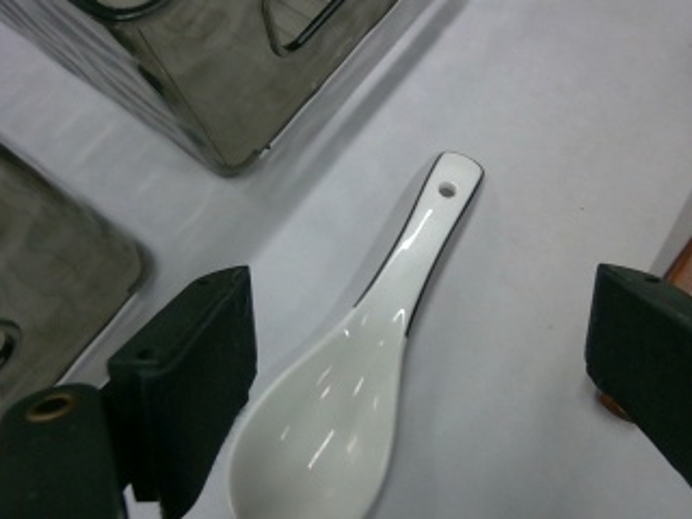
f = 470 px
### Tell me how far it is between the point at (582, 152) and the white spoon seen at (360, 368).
Around 11.3 centimetres.

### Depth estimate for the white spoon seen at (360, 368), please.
Around 15.0 centimetres.

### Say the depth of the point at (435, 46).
Around 18.2 centimetres.

